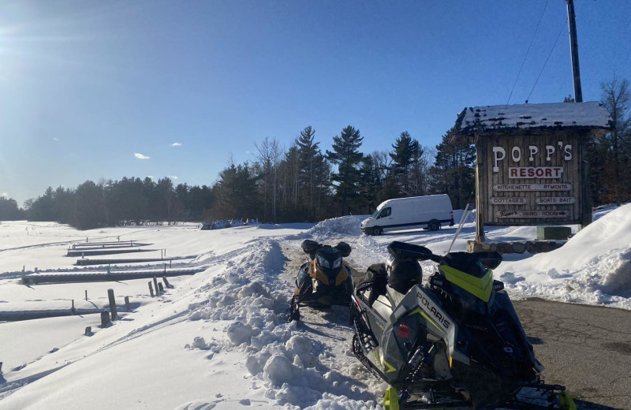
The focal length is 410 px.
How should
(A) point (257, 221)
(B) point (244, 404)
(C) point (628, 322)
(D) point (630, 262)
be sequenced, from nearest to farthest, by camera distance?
(B) point (244, 404) < (C) point (628, 322) < (D) point (630, 262) < (A) point (257, 221)

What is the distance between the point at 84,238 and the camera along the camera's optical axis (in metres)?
54.1

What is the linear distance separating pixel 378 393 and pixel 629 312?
5.13 m

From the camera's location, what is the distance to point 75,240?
52188mm

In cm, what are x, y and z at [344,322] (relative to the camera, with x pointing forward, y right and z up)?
(679, 48, -195)

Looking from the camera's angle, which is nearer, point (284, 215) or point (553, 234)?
point (553, 234)

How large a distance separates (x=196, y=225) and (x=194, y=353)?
61225 mm

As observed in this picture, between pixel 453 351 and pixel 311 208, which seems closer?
pixel 453 351

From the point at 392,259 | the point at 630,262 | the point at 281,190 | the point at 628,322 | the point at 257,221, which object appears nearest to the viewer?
the point at 392,259

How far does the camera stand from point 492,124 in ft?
41.5

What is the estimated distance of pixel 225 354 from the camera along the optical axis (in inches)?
185

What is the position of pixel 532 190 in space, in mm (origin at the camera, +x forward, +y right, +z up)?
(12891, 6833, 459)

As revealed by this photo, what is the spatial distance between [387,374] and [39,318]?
46.4 ft

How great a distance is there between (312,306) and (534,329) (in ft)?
11.3

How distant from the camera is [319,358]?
486 centimetres

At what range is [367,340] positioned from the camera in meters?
4.22

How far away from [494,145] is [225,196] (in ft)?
155

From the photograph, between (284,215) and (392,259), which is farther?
(284,215)

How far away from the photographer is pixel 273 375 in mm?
3791

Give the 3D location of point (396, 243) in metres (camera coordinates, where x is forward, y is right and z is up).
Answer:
(3.75, 0.74, -0.35)

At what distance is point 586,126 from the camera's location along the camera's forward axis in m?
12.2

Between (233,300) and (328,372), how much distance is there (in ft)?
12.2

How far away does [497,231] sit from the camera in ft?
78.3
